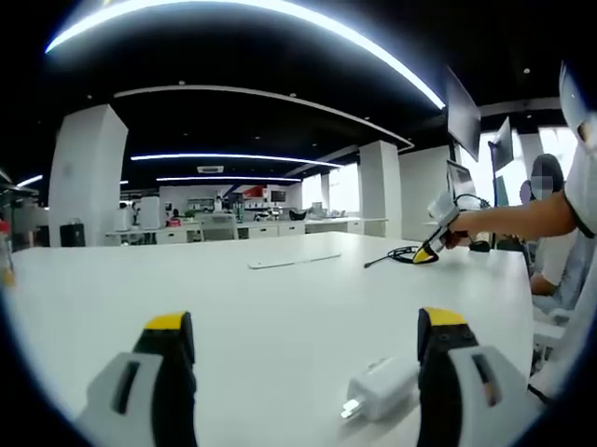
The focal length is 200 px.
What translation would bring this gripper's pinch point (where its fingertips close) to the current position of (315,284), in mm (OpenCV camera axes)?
(29, 78, 268)

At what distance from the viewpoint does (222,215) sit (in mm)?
2028

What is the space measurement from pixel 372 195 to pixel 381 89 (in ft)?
9.00

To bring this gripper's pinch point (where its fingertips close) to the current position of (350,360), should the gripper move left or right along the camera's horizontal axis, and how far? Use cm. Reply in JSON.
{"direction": "right", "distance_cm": 5.1}

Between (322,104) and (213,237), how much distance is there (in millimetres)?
2739

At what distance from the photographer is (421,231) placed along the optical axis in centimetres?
485.0

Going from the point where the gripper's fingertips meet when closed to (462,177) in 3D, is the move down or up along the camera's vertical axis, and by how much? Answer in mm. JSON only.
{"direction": "up", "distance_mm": 288}

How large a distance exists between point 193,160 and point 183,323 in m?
5.85

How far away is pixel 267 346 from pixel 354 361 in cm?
9.8

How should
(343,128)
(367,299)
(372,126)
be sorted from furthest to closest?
(343,128) > (372,126) > (367,299)

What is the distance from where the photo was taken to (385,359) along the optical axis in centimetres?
11.1

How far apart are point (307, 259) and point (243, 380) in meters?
0.48

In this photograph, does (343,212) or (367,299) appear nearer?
(367,299)

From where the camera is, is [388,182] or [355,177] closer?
[388,182]

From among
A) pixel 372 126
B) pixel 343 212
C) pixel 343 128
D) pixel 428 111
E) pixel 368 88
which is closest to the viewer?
pixel 368 88

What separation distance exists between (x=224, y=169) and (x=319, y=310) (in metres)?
5.97

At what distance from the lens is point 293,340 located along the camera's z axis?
203 millimetres

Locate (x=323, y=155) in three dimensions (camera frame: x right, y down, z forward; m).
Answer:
(0.614, -2.012, 5.677)

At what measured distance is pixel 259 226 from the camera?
2.53 metres

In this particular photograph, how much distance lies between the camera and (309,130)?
4112 mm

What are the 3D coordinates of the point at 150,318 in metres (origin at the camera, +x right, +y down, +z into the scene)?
(-0.233, 0.146, 0.205)

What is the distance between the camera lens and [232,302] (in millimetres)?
303

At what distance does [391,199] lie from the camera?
445.0cm

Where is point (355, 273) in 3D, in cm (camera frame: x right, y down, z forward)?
(12.7, 12.2, 44.9)

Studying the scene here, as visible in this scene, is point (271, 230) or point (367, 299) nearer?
point (367, 299)

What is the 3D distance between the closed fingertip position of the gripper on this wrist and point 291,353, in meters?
0.11

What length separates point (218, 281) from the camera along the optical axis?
1.312 feet
